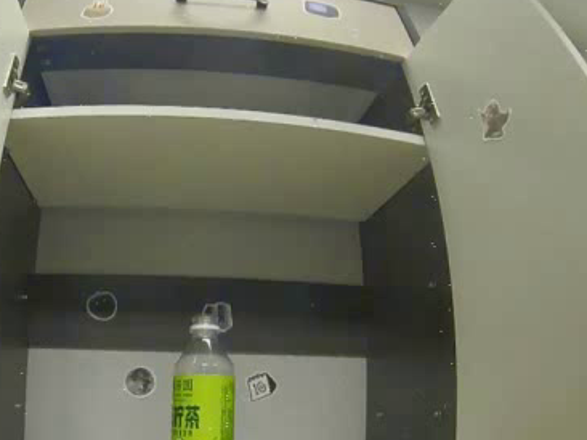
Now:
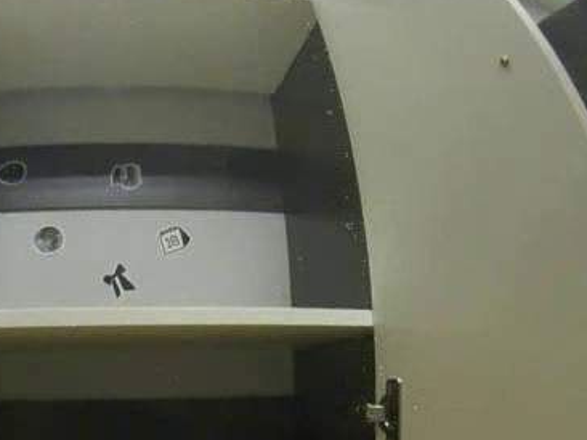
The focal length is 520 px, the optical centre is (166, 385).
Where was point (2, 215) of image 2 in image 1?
[93, 353]
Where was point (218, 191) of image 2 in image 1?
[305, 334]
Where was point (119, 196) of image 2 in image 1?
[209, 338]
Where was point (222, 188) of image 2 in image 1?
[309, 330]
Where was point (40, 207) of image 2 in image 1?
[131, 346]
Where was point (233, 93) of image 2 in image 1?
[323, 221]
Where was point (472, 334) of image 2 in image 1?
out of view
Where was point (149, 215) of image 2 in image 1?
[238, 360]
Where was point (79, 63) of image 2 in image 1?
[173, 188]
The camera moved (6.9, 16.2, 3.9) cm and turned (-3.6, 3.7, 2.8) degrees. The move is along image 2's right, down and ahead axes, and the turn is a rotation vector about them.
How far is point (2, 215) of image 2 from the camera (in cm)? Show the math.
Match in image 1: (93, 353)
Lens distortion: too large to triangulate
Depth by eye ≈ 61.6 cm
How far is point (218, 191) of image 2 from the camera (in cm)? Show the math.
Match in image 1: (305, 334)
Lens distortion: too large to triangulate
Depth by eye ≈ 64.5 cm
